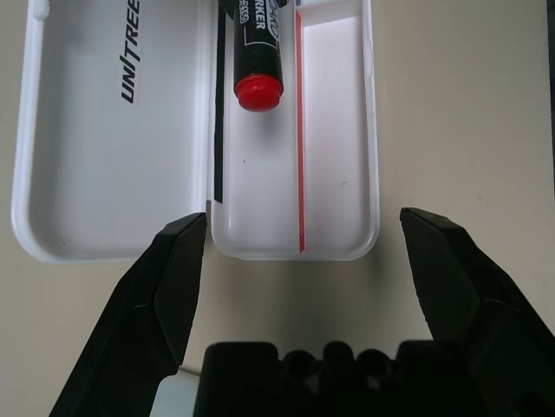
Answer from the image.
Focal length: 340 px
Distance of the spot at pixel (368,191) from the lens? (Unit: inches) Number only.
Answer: 6.9
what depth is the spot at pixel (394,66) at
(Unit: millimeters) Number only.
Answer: 183
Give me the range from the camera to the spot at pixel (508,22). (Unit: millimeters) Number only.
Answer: 170
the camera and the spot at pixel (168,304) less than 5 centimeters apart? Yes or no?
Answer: No.
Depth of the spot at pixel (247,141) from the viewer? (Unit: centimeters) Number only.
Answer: 19.4
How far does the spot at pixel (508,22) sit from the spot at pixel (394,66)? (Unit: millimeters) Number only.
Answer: 57
